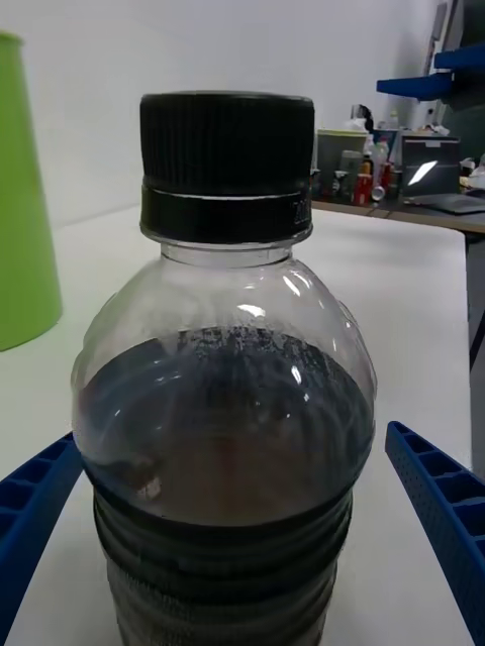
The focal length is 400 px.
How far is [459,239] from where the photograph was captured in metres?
0.676

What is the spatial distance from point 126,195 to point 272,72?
67.0 centimetres

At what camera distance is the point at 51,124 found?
1.897 ft

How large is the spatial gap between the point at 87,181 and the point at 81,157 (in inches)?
1.49

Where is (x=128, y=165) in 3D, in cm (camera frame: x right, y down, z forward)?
(-20.9, -29.9, 73.6)

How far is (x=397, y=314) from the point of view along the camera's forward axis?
40.6cm

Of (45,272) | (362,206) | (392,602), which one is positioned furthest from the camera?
(362,206)

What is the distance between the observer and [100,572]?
169 millimetres

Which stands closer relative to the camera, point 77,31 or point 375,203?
point 77,31

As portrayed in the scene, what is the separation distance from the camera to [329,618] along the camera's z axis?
159 millimetres

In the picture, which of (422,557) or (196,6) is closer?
(422,557)

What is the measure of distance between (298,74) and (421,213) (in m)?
0.650

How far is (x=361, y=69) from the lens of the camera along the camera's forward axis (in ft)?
6.083

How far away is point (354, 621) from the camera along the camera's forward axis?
158 mm

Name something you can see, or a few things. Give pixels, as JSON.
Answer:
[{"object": "bottle", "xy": [227, 403]}]

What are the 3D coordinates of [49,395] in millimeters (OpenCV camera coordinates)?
(-133, 49, 274)

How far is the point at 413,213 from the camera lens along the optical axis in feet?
4.756

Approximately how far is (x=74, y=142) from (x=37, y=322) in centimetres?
41.1
